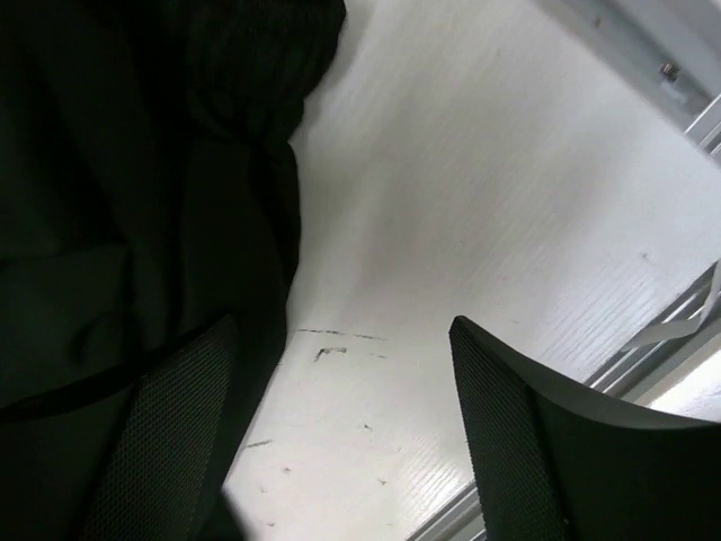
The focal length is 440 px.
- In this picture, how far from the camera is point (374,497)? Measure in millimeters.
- about 254 millimeters
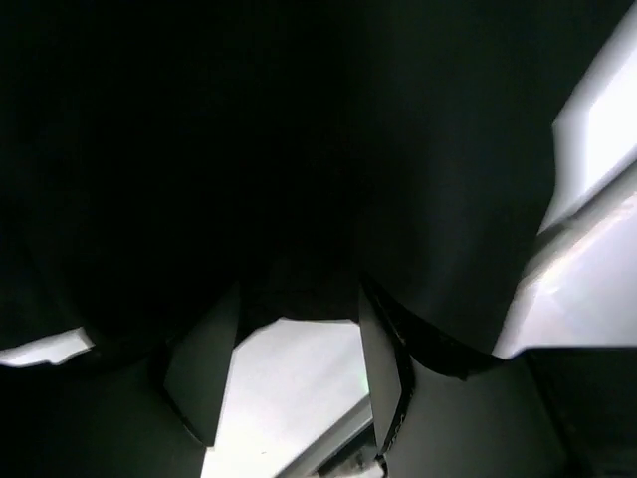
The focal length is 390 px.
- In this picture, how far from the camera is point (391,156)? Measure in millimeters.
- about 141 millimeters
